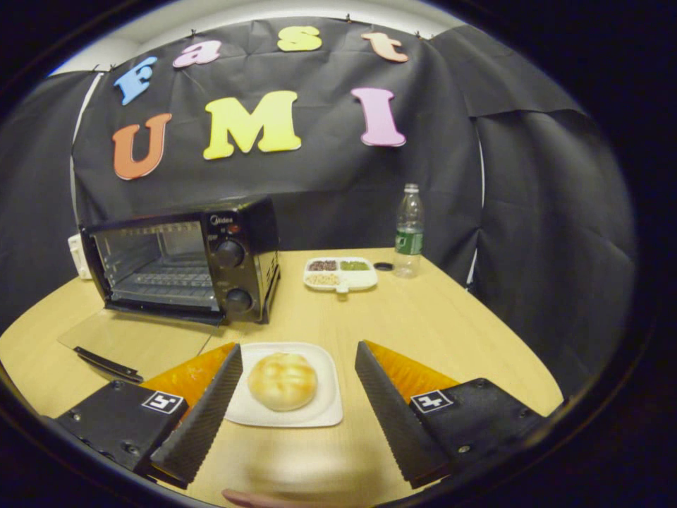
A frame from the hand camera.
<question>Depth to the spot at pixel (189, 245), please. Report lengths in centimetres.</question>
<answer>48.1 cm or so.</answer>
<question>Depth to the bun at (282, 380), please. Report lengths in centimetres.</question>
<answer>18.1 cm or so.</answer>
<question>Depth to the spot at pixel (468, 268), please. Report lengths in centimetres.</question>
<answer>92.0 cm or so.</answer>
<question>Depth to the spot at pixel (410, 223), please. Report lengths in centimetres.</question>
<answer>47.3 cm or so.</answer>
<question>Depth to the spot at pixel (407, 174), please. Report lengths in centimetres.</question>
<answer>79.2 cm or so.</answer>
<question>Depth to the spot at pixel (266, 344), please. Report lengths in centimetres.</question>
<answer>27.4 cm or so.</answer>
